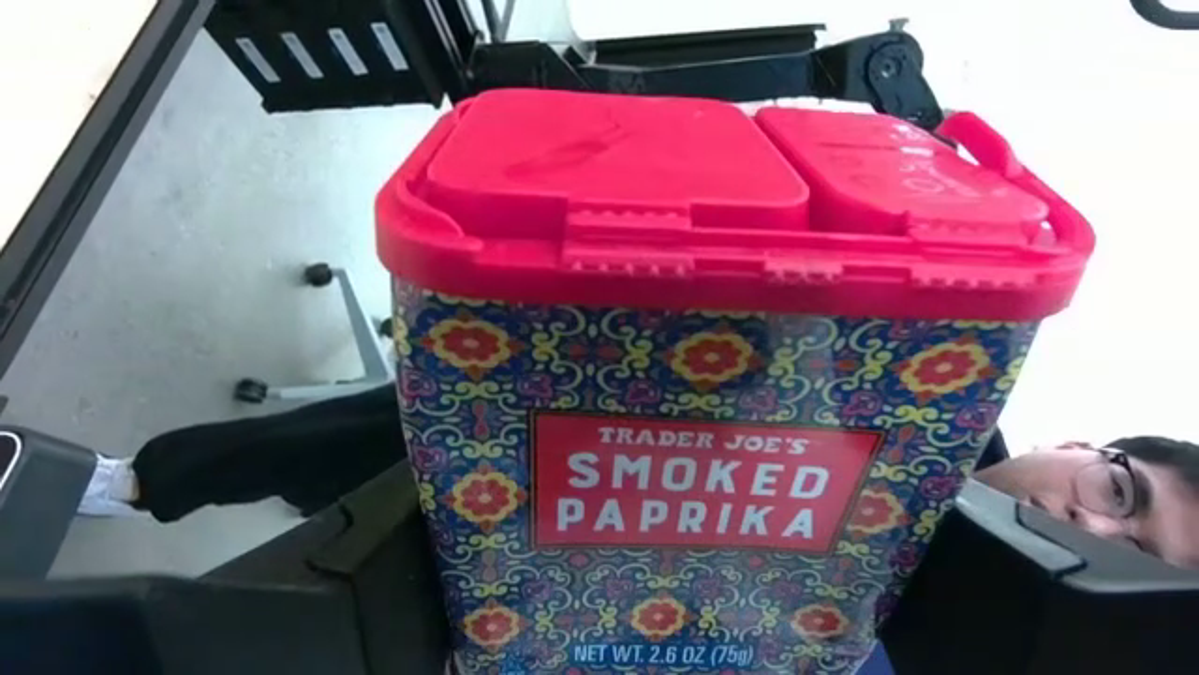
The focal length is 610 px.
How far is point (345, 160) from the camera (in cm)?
177.6
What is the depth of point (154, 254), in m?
1.17
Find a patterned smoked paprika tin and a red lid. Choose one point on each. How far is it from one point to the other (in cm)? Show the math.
Patterned smoked paprika tin: at (725, 297), depth ≈ 4.8 cm
Red lid: at (568, 197), depth ≈ 4.8 cm
Difference across the image ≈ 1.5 cm
Depth difference = 4.8 - 4.8 = 0.0 cm
Distance = √(difference across the image² + depth difference²) = √(1.5² + 0.0²) = 1.5 cm
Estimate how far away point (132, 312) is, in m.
1.12
